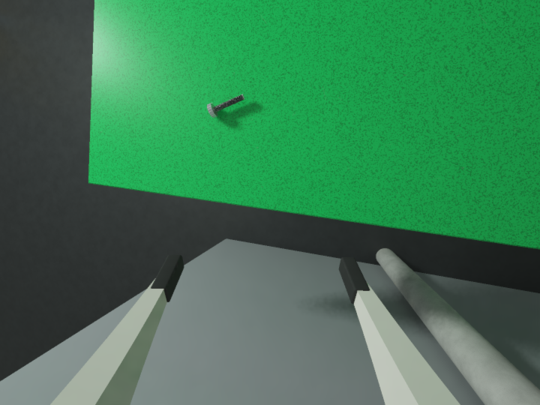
The bolt — how far ahead of the fingertips along the approach axis?
(1) 34.0 cm
(2) 60.9 cm
1
The surface at column 442, row 89 — how far ahead of the fingertips along the approach axis?
(1) 10.2 cm
(2) 17.2 cm
(3) 49.1 cm
(4) 29.1 cm
4
The surface at column 208, row 167 — how far ahead of the fingertips along the approach axis?
(1) 16.0 cm
(2) 64.1 cm
(3) 32.0 cm
(4) 128.5 cm
3
The surface at column 390, row 174 — how far ahead of the fingertips along the approach axis?
(1) 5.4 cm
(2) 25.4 cm
(3) 11.7 cm
(4) 55.1 cm
2
You're trying to reach the surface at column 442, row 89. Move left or right?
(1) left
(2) right
2
By how much, and which way, is the bolt off to the side of the gripper?
(1) right by 7.0 cm
(2) left by 7.0 cm
2
Exercise: find the lateral displacement from the fingertips to the surface at column 390, row 174.
(1) left by 20.2 cm
(2) right by 20.2 cm
2
